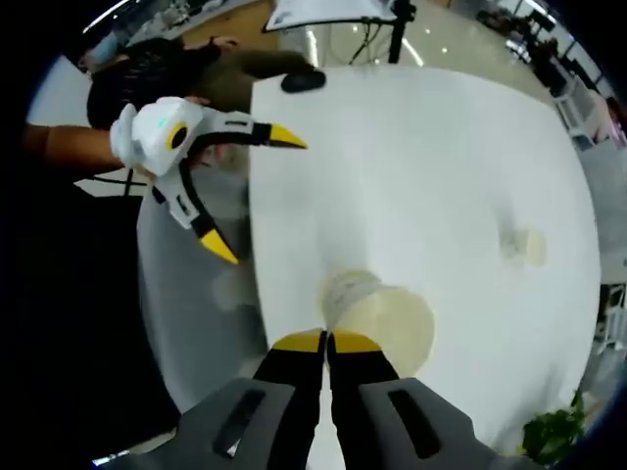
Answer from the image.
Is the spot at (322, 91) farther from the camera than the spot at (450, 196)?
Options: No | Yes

Yes

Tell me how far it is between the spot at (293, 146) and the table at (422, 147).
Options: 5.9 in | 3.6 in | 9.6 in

9.6 in

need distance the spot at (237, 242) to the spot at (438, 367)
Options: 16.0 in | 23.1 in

16.0 in

